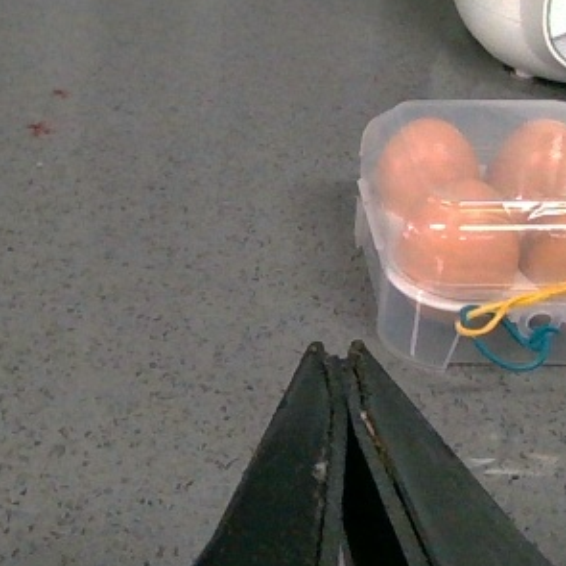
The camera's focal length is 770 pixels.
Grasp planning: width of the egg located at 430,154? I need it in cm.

3.8

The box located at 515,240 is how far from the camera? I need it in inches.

9.8

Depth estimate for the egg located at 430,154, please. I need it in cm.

28.8

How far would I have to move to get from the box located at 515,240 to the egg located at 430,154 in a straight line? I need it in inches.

2.1

